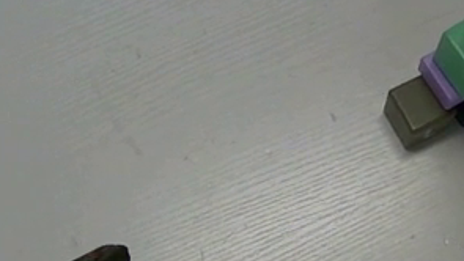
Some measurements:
Would the dark olive-grey block near <417, 117> be too wide to fit between fingers spread 2.8 inches apart? no
Compared to the dark olive-grey block near <417, 117>, which way vertically is the green block near <460, 57> in the image, down or up? up
As the frame is displayed, does the dark olive-grey block near <417, 117> sit down or up from the lilac block near <431, 73>? down
left or right: which way should the dark olive-grey block near <417, 117> move to be centred horizontally in the shot? left
